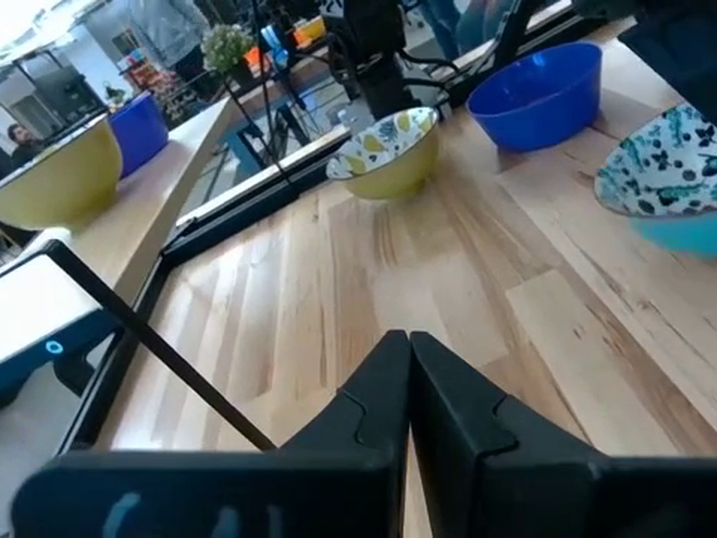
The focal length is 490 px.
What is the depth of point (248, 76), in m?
1.65
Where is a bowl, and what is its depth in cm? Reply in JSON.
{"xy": [557, 96], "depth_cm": 38.9}
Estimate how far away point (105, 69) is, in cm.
390.8
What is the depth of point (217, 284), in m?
0.54
